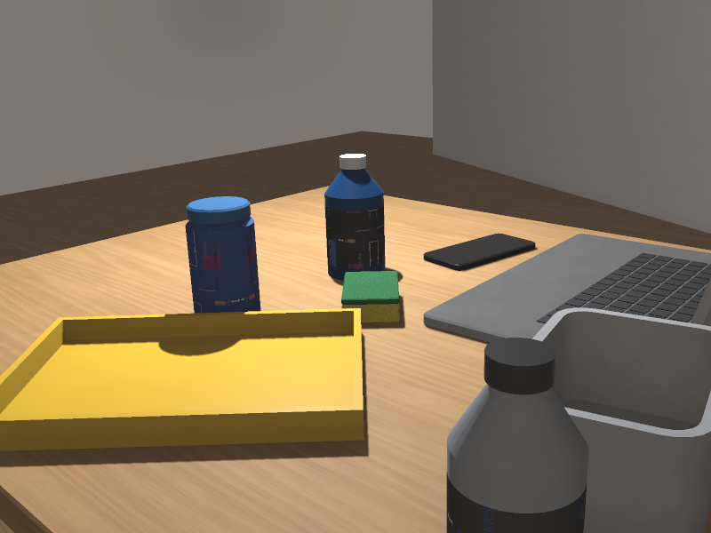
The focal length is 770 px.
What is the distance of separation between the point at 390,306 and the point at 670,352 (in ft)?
0.918

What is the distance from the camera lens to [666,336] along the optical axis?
540mm

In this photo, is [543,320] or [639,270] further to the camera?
[639,270]

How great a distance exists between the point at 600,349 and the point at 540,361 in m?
0.271

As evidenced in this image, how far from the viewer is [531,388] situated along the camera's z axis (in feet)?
1.044

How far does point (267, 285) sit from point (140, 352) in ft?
0.682

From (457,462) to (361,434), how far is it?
0.721 ft

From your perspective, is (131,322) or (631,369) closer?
(631,369)

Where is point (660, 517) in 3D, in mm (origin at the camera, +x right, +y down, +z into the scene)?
(163, 134, 410)

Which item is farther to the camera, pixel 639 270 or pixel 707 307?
pixel 639 270

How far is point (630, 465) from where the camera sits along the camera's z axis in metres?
0.409

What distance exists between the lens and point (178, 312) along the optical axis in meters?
0.803

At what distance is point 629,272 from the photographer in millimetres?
838

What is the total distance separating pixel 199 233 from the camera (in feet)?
2.378

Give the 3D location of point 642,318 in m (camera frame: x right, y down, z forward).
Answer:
(0.204, 0.037, 0.547)

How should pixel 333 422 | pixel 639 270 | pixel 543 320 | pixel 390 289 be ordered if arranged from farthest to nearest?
pixel 639 270 → pixel 390 289 → pixel 543 320 → pixel 333 422

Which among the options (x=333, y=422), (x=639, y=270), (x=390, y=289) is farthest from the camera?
(x=639, y=270)

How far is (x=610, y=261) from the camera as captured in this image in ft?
2.885

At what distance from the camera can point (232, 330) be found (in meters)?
0.729

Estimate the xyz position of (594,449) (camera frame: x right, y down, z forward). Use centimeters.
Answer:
(13.0, 9.9, 41.8)

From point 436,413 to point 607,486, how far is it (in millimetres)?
177

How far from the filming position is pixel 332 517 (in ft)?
1.517

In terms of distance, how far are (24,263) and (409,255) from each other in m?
0.495
